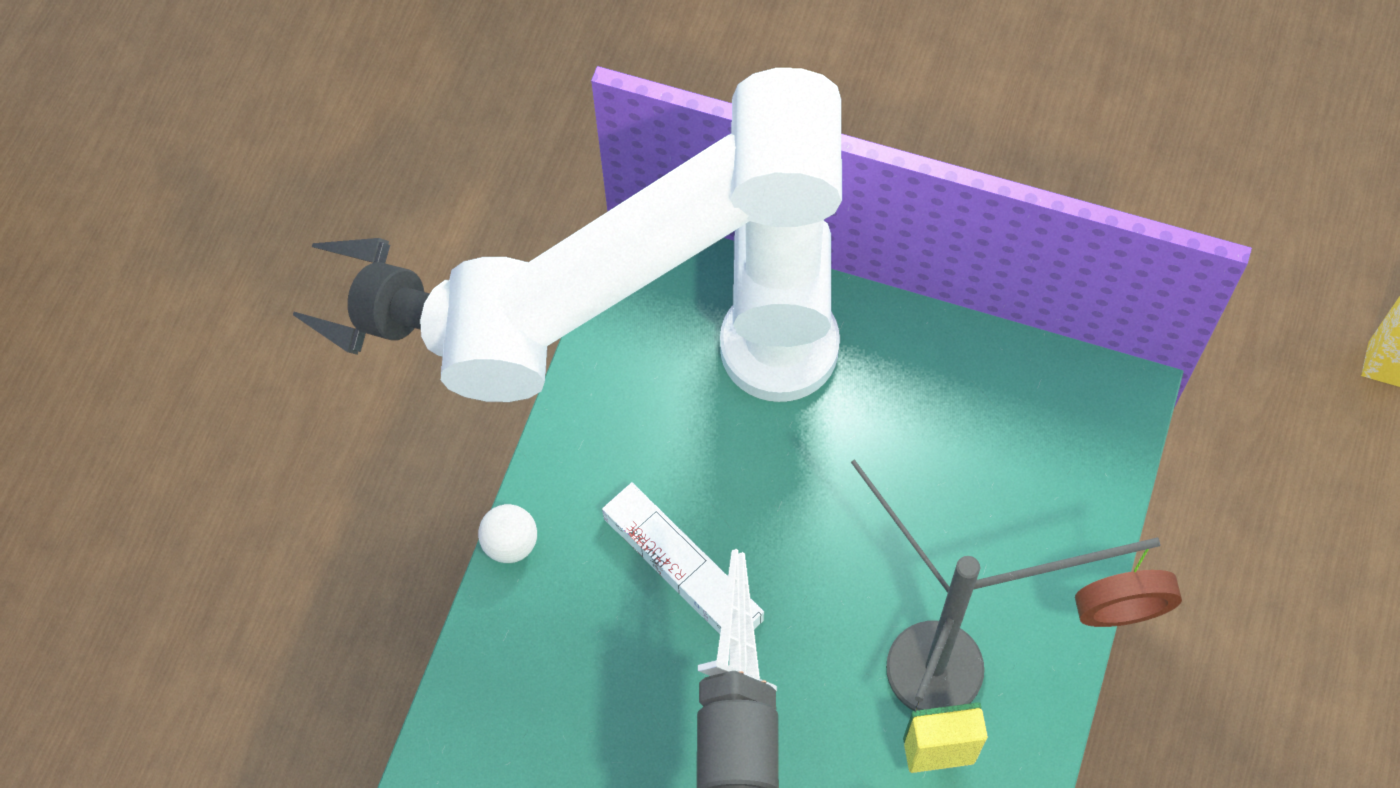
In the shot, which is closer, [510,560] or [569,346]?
[510,560]

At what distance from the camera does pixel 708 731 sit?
1.748m

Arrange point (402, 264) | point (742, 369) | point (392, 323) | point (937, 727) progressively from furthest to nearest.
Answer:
point (402, 264), point (742, 369), point (392, 323), point (937, 727)

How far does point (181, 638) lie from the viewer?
302.8cm

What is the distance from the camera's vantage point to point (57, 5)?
352.6 centimetres

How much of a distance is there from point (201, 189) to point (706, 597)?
1.581 m

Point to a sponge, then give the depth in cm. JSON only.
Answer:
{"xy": [944, 737], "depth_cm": 196.7}

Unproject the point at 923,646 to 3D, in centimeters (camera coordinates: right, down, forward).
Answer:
(25.0, 28.3, 217.2)

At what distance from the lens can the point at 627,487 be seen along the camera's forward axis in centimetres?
223.4

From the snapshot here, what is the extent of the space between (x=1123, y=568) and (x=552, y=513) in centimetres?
66.0

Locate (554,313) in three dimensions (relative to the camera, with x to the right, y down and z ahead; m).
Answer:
(-0.149, -0.083, 1.989)

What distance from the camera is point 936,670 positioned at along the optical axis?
7.011 feet

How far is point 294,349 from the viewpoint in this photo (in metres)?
3.231

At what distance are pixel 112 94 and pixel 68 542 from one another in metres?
0.845

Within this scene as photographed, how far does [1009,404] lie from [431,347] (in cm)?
69.9

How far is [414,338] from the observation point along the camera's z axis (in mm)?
3236

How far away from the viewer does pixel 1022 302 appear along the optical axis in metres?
2.304

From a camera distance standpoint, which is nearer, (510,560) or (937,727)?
(937,727)
